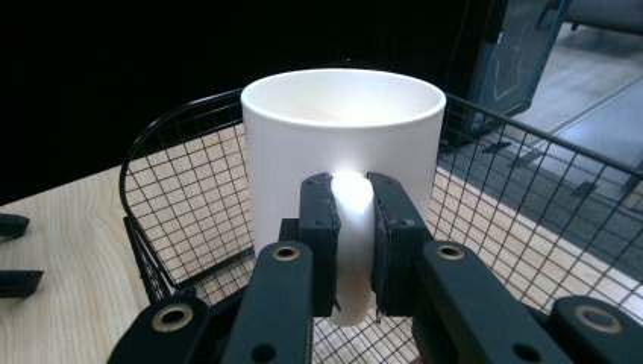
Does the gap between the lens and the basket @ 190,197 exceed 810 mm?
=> No.
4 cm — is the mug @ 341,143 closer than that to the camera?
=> No.
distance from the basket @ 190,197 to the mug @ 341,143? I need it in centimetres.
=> 34.4 cm.
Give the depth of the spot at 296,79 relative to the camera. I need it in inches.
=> 6.4 in.
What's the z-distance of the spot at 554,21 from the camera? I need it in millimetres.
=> 1384 mm.
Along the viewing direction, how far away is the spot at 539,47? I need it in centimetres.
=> 141.9 cm.
